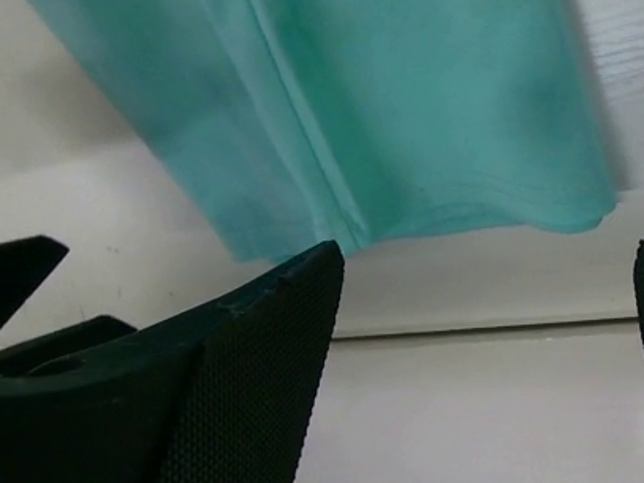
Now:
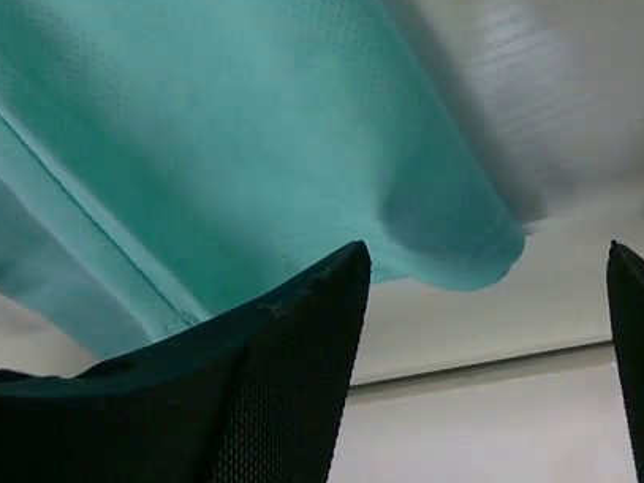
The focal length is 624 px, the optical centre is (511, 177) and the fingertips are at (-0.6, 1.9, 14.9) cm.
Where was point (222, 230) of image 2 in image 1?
[381, 156]
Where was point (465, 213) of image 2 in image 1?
[577, 168]
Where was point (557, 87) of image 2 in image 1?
out of view
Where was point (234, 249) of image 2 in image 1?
[386, 174]
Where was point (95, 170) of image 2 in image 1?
[312, 84]
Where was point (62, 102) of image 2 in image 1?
[304, 31]
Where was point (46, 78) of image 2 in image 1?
[301, 15]
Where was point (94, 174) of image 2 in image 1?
[310, 87]
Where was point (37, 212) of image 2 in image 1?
[260, 108]
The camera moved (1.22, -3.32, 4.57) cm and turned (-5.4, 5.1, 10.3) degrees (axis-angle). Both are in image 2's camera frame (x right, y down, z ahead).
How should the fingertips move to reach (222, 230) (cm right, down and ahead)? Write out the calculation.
Match in image 1: (381, 156)
Lens distortion: small
Without the rotation = (381, 156) rotated by (5.4, -5.1, -10.3) degrees = (314, 125)
Parallax in y = 125 - 230 = -105 px
Pixels from centre = 125 - 177 = -52 px
Depth = (focal length × move down - pixels from centre × move ahead) / parallax = (624 × (-3.32) - (-52) × 4.57) / (-105) = (-2071.68 - (-237.64)) / (-105) = -1834.04 / (-105) = 17.5 cm
Right of the camera = (x - centre x) × depth / focal length = (222 - 511) × 17.5 / 624 = -8.1 cm
Down from the camera = (y - centre y) × depth / focal length = (230 - 177) × 17.5 / 624 = 1.5 cm
From the fingertips = (right, down, depth) - fingertips = (-8.1, 1.5, 17.5) - (-0.6, 1.9, 14.9) = (-7.5, -0.4, 2.6) cm
Between the fingers? no
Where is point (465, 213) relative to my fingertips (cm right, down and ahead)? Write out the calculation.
Match in image 1: (577, 168)
Lens distortion: small
Without the rotation = (577, 168) rotated by (5.4, -5.1, -10.3) degrees = (514, 103)
Parallax in y = 103 - 213 = -110 px
Pixels from centre = 103 - 177 = -74 px
Depth = (focal length × move down - pixels from centre × move ahead) / parallax = (624 × (-3.32) - (-74) × 4.57) / (-110) = (-2071.68 - (-338.18)) / (-110) = -1733.5 / (-110) = 15.8 cm
Right of the camera = (x - centre x) × depth / focal length = (465 - 511) × 15.8 / 624 = -1.2 cm
Down from the camera = (y - centre y) × depth / focal length = (213 - 177) × 15.8 / 624 = 0.9 cm
From the fingertips = (right, down, depth) - fingertips = (-1.2, 0.9, 15.8) - (-0.6, 1.9, 14.9) = (-0.6, -1.0, 0.9) cm
Between the fingers? maybe
